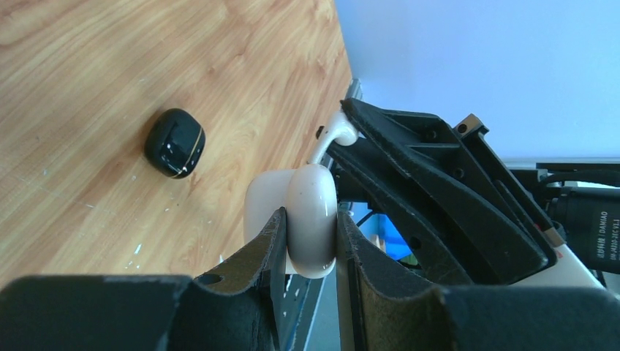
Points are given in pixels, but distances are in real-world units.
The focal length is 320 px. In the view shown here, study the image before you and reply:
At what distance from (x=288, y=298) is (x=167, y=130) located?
0.318 metres

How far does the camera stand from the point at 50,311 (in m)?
0.031

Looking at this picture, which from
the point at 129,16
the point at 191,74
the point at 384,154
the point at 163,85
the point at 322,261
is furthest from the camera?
the point at 191,74

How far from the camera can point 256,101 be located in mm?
383

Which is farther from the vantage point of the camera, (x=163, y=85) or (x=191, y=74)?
(x=191, y=74)

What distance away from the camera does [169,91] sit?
0.264 m

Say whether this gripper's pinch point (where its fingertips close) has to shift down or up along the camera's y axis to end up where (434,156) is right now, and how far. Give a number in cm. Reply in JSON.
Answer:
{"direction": "up", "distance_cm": 3.0}

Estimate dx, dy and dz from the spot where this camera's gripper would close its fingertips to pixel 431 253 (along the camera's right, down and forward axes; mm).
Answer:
(65, 24, 25)

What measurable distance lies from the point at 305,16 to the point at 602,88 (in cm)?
63.0

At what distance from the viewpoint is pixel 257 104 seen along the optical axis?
38.5cm

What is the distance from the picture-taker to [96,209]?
0.210 m

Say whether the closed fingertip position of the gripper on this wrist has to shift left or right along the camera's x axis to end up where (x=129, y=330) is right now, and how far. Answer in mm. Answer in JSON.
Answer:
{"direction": "left", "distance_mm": 16}

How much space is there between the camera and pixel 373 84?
788 millimetres

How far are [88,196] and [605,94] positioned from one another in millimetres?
898

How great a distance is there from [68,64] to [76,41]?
17 mm

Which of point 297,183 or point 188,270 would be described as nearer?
point 297,183

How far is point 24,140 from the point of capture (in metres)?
0.174

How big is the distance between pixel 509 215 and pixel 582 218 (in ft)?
0.281

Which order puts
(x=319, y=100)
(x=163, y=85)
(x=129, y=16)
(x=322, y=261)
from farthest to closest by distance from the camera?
1. (x=319, y=100)
2. (x=163, y=85)
3. (x=129, y=16)
4. (x=322, y=261)

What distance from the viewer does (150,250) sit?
24.9cm

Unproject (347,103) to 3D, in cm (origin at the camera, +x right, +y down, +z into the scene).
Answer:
(1.5, -3.6, 15.3)

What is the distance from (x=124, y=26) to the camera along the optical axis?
226 millimetres

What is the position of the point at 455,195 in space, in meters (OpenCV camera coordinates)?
(0.070, 0.009, 0.158)

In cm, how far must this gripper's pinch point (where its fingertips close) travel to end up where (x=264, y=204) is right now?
2.4

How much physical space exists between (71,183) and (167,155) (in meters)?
0.063

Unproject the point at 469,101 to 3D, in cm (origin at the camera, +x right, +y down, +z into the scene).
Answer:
(36.5, -18.4, 74.9)

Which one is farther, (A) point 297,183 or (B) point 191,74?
(B) point 191,74
